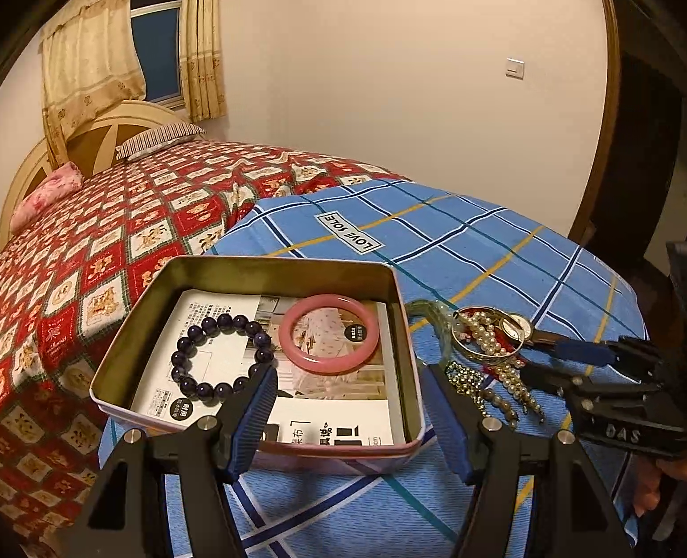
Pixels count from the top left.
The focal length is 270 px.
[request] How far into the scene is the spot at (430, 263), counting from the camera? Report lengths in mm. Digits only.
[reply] 301
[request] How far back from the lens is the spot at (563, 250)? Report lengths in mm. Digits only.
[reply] 324
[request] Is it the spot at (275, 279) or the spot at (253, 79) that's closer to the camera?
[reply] spot at (275, 279)
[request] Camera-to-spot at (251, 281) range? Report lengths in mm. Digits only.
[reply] 236
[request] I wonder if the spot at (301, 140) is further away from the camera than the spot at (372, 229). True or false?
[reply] True.
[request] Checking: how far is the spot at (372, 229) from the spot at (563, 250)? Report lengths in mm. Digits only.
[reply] 305
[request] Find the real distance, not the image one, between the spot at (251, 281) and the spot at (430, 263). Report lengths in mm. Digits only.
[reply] 193
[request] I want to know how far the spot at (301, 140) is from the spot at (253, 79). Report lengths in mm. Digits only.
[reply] 811
